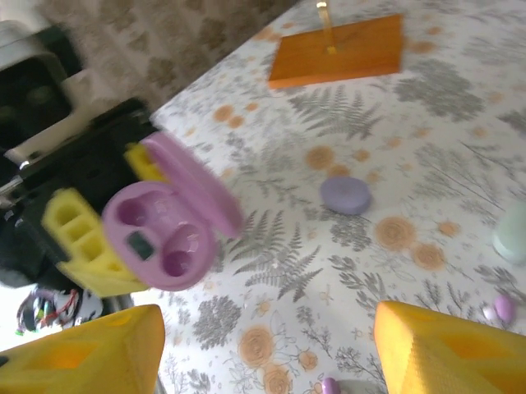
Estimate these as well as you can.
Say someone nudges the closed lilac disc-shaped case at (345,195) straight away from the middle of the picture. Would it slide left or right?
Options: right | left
right
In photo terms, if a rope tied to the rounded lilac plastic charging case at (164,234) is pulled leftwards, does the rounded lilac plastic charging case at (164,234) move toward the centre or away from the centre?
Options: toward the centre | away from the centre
away from the centre
